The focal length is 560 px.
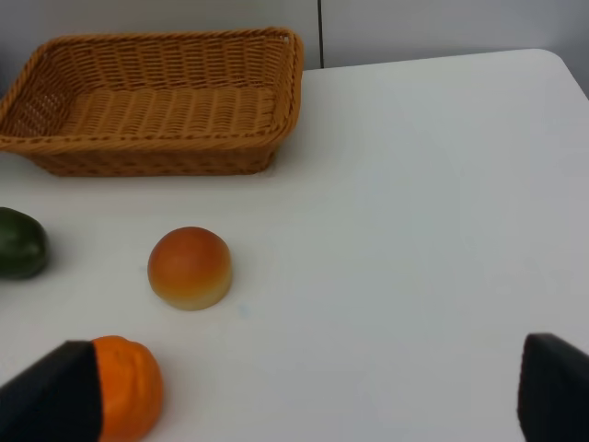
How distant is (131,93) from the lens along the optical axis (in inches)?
25.83

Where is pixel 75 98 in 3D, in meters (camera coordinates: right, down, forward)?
(-0.255, -0.142, 0.650)

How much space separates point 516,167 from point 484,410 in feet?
0.81

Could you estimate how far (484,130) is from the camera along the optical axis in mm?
570

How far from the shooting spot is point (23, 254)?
0.45m

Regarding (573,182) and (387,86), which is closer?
(573,182)

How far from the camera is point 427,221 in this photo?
19.44 inches

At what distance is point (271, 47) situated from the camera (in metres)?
0.62

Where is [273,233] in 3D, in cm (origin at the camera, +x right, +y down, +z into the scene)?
(-2.1, 1.0, 49.8)

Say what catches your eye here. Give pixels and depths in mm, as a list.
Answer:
- orange [124, 388]: 344 mm
- tan basket [156, 161]: 538 mm

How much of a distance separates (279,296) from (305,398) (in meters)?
0.09

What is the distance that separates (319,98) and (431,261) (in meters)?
0.25

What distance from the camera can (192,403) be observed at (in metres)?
0.40

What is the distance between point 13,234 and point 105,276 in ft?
0.26

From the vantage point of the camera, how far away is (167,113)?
0.63m

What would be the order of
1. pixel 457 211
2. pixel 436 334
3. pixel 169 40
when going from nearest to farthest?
pixel 436 334
pixel 457 211
pixel 169 40

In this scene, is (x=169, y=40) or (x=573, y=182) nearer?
(x=573, y=182)

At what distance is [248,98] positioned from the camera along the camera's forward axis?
2.084 ft
